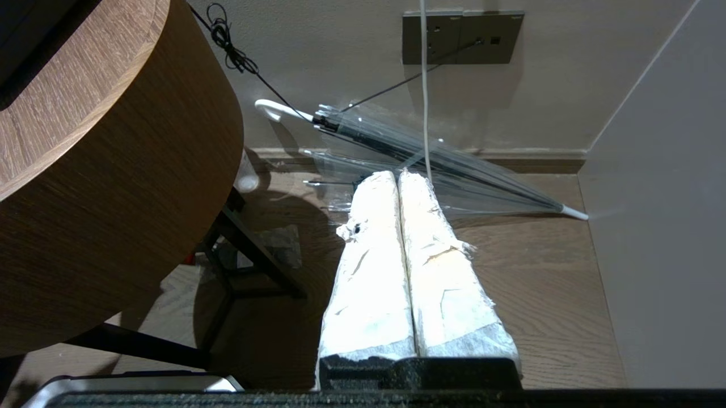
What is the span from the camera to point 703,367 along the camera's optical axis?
0.465 m

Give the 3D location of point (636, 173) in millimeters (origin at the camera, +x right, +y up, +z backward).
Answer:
(445, 60, -601)

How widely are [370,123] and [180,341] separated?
55.9 centimetres

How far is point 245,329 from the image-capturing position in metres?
0.719

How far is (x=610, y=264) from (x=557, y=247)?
0.305 ft

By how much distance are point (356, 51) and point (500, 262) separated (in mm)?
484

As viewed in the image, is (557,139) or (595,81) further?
(557,139)

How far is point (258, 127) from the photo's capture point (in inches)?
30.46

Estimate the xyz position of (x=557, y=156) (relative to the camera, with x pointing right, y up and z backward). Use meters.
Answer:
(0.415, 0.116, -0.790)

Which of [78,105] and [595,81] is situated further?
[595,81]

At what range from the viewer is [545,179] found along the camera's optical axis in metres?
0.818

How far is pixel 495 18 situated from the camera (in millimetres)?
523

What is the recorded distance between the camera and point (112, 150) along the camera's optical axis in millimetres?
235

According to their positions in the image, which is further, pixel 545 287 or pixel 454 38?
pixel 545 287

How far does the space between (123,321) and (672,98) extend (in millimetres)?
1026

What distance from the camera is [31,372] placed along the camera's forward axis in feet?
2.343

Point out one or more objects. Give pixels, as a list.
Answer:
- clear folded umbrella (435, 162)

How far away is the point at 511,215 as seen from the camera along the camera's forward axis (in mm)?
780
